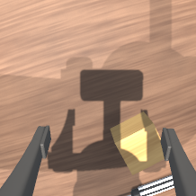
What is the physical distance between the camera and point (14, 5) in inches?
9.60

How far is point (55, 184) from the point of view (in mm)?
290

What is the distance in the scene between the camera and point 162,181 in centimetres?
28.8

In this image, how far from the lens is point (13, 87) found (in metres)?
0.262

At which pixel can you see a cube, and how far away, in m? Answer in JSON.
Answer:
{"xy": [137, 142], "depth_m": 0.242}

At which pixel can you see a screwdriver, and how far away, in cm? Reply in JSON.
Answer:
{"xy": [147, 190], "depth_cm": 28.5}

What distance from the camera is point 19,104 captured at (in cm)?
26.7

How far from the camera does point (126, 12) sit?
253mm

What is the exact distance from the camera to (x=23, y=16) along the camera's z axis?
0.247m

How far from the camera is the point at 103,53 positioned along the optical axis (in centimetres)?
26.1
